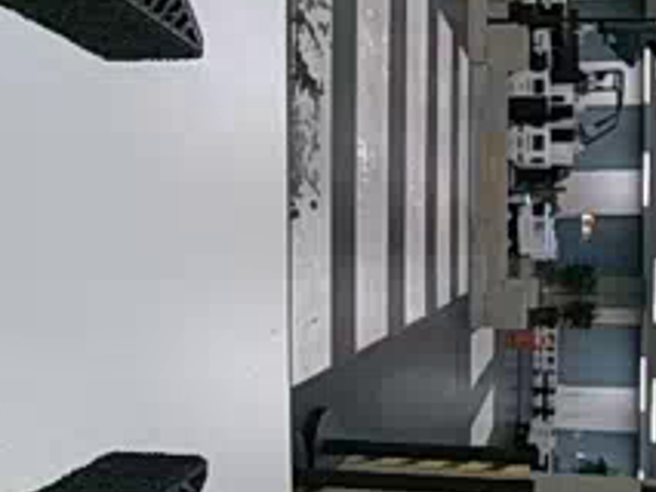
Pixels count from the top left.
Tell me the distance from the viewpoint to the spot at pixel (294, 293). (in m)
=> approximately 2.521 metres
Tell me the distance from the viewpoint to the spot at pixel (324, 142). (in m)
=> approximately 2.796 metres
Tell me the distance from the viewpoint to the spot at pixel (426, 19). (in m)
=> approximately 4.524 metres
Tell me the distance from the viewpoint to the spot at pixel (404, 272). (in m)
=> approximately 4.061 metres
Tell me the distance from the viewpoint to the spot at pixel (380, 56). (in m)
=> approximately 3.545 metres
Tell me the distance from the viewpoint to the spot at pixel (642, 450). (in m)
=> approximately 11.826 metres
